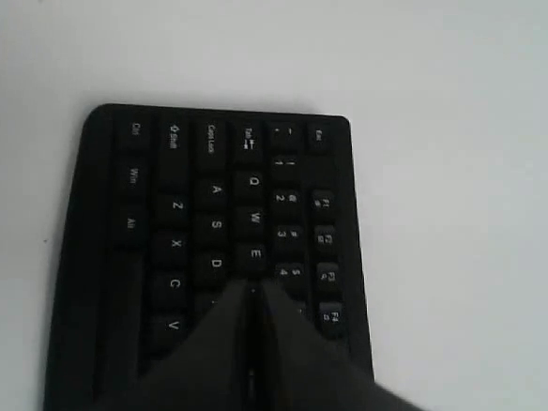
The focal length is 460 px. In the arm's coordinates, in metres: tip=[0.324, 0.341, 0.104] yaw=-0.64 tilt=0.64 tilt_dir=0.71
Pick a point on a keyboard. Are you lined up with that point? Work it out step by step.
Keyboard: pixel (190, 201)
Going straight down, the gripper lands at: (207, 334)
Gap right in the image ~ -0.013 m
Gap up in the image ~ 0.063 m
Image right, in the arm's axes = (cos(yaw), sin(yaw)) = (cos(-0.64), sin(-0.64)) = (0.802, -0.597)
Image up, in the arm's axes = (-sin(yaw), cos(yaw)) = (0.597, 0.802)
Move = gap right * image right + gap up * image up = -0.013 * (0.802, -0.597) + 0.063 * (0.597, 0.802) = (0.027, 0.058) m
Target = tip + move = (0.324, 0.341) + (0.027, 0.058) = (0.351, 0.399) m
Distance to move = sqrt(0.027**2 + 0.058**2) = 0.064 m
Lined up (within 0.02 m)? 0.064 >= 0.02, so no
